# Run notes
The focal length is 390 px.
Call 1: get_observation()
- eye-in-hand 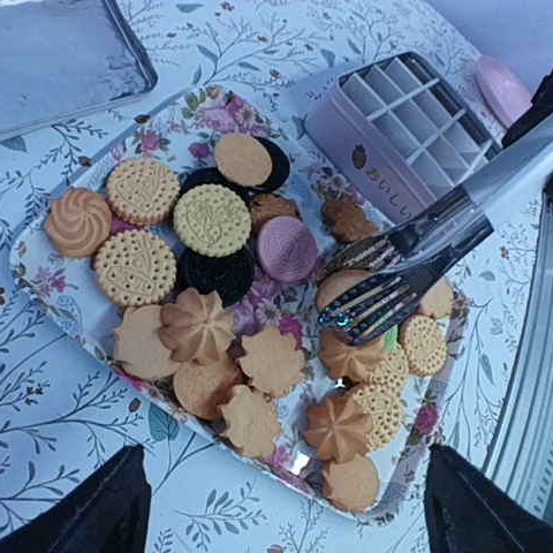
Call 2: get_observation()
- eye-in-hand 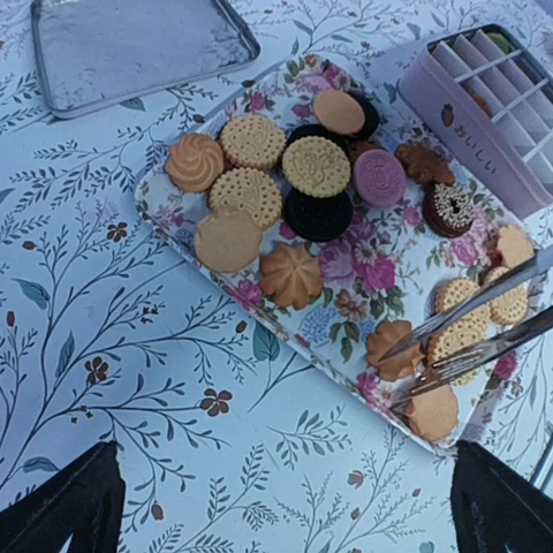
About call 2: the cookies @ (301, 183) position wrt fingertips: 0.9 centimeters right, 3.0 centimeters up, 19.1 centimeters forward.
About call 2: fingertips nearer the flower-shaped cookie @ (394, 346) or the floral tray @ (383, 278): The flower-shaped cookie.
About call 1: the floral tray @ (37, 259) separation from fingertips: 18.6 centimeters.
